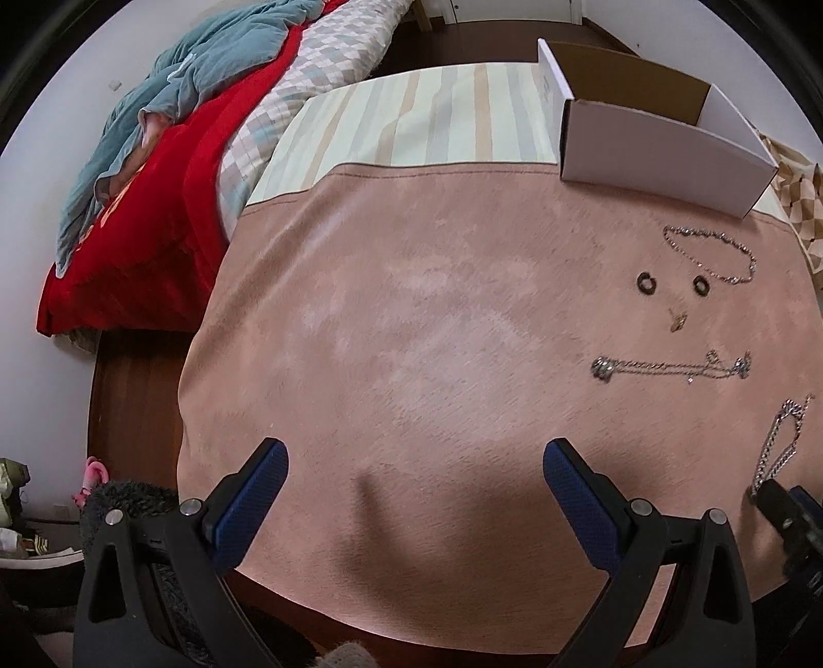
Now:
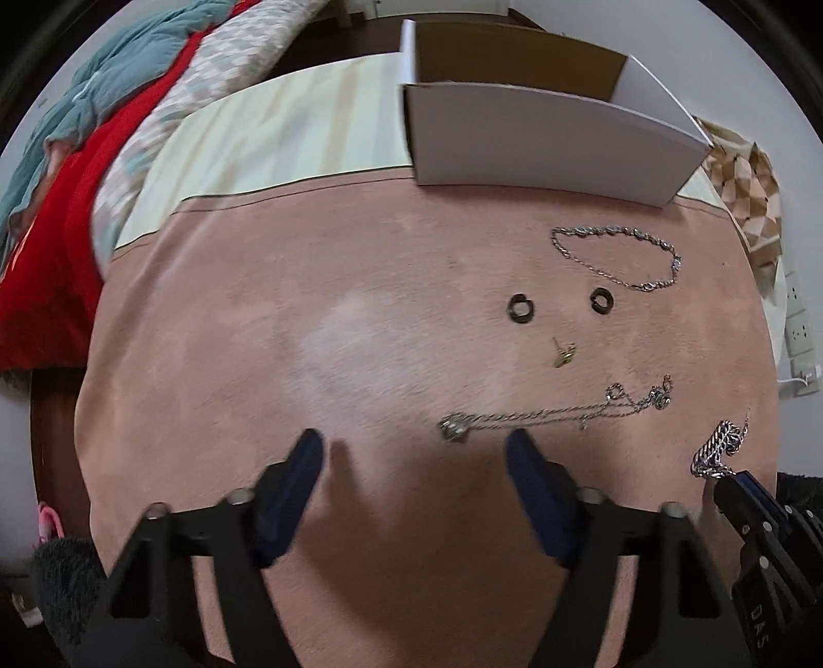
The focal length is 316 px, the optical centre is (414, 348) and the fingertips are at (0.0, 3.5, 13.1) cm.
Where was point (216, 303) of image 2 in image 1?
[383, 255]
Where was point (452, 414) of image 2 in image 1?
[600, 358]
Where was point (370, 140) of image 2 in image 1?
[513, 137]
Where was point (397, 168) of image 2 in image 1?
[542, 164]
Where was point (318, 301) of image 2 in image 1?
[489, 260]
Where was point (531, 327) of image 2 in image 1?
[653, 299]
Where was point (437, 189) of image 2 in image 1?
[576, 185]
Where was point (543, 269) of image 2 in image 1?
[659, 256]
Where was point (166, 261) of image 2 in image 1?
[321, 215]
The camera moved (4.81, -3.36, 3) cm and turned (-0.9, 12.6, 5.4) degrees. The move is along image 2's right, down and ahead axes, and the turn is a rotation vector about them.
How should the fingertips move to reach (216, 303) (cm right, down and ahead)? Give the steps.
Same point in image 1: (383, 255)
Lens distortion: too large to triangulate
Estimated depth ≈ 15.7 cm
Right of the camera ≈ -11.5 cm
Down from the camera ≈ -2.6 cm
From the fingertips = (right, down, depth) - fingertips = (-11.5, -2.6, 15.7) - (0.0, 3.5, 13.1) = (-11.5, -6.1, 2.6) cm
Between the fingers? no
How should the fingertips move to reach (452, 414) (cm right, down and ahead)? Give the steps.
Same point in image 1: (600, 358)
Lens distortion: large, but it has little effect on this depth
Corrected for the turn = (600, 358) rotated by (0.9, -12.6, -5.4) degrees = (516, 340)
Shift in y = 340 - 414 = -74 px
Pixels from centre = 340 - 348 = -8 px
Depth = (focal length * move down - pixels from centre * move ahead) / shift = (316 * (-3.36) - (-8) * 3) / (-74) = (-1061.76 - (-24)) / (-74) = -1037.76 / (-74) = 14.0 cm
Right of the camera = (x - centre x) * depth / focal length = (452 - 414) * 14.0 / 316 = 1.7 cm
Down from the camera = (y - centre y) * depth / focal length = (414 - 348) * 14.0 / 316 = 2.9 cm
From the fingertips = (right, down, depth) - fingertips = (1.7, 2.9, 14.0) - (0.0, 3.5, 13.1) = (1.7, -0.6, 0.9) cm
Between the fingers? maybe
